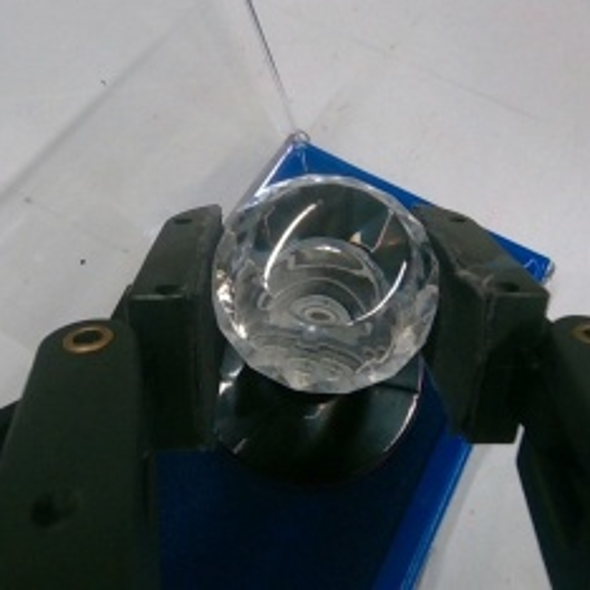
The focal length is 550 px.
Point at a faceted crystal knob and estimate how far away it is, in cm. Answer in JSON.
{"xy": [326, 273], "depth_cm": 8.4}
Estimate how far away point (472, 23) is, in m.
0.215
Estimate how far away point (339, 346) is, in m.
0.082
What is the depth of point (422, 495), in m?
0.127
